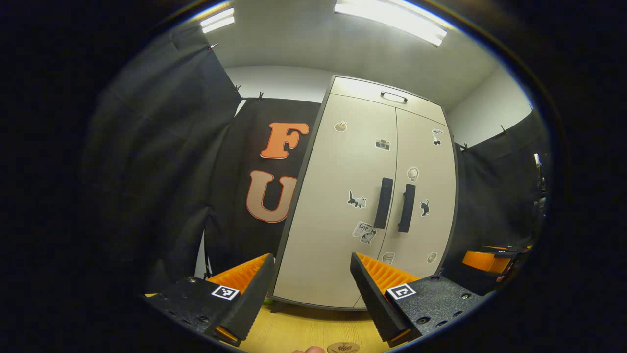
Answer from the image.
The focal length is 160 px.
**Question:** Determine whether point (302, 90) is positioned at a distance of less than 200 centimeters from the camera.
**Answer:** Yes.

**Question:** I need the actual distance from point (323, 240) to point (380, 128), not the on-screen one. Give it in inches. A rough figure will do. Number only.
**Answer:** 17

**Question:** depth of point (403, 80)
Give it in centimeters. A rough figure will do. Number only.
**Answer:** 134

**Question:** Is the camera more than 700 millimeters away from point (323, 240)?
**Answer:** No.

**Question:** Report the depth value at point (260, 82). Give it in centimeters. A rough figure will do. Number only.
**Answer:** 141

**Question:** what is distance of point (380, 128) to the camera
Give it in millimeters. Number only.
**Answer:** 448

